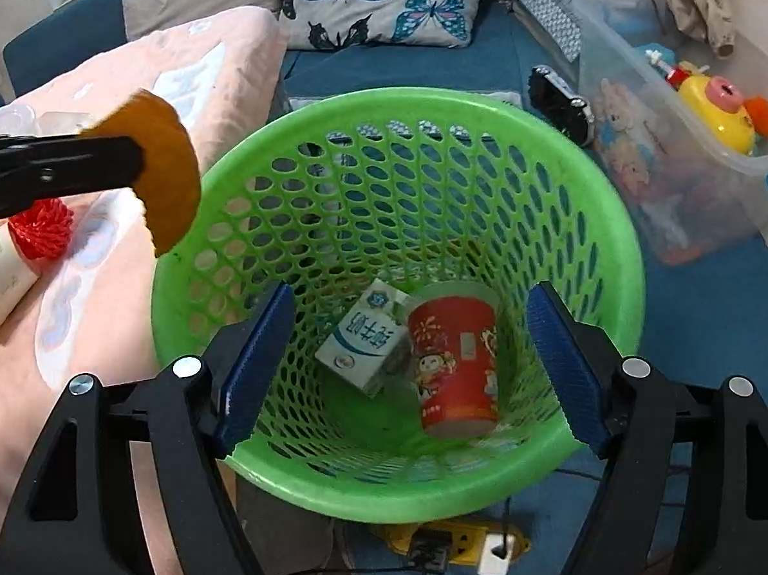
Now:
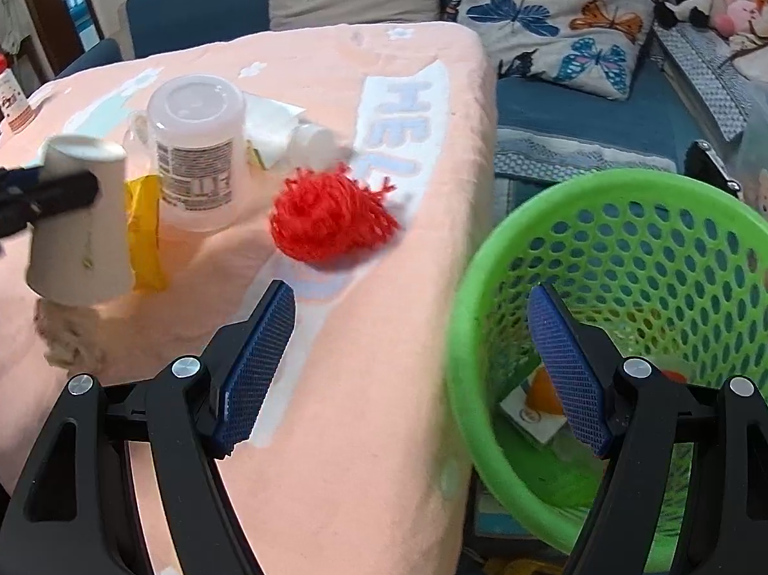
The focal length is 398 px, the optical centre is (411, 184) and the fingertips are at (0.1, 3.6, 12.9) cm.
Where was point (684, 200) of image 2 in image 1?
[421, 112]
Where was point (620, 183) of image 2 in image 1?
[339, 108]
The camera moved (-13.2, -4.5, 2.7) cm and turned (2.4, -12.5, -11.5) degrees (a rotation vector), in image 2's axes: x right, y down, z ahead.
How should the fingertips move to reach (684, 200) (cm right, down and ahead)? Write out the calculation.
In image 1: (421, 112)
Lens distortion: too large to triangulate
Depth by eye ≈ 25.0 cm
Right of the camera ≈ 20.8 cm
Down from the camera ≈ 1.3 cm
Offset = (right, down, depth) − fingertips = (20.8, 1.3, 25.0) − (0.1, 3.6, 12.9) = (20.7, -2.3, 12.1) cm
Between the fingers? no
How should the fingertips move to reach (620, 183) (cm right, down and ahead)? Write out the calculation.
In image 1: (339, 108)
Lens distortion: too large to triangulate
Depth by eye ≈ 25.8 cm
Right of the camera ≈ 15.0 cm
Down from the camera ≈ 0.0 cm
Offset = (right, down, depth) − fingertips = (15.0, 0.0, 25.8) − (0.1, 3.6, 12.9) = (14.9, -3.6, 12.9) cm
Between the fingers? no
